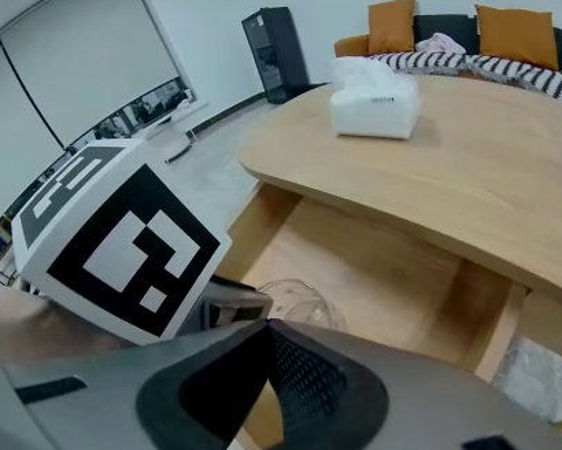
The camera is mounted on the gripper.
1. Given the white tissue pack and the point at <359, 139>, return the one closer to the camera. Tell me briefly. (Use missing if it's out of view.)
The nearer one is the white tissue pack.
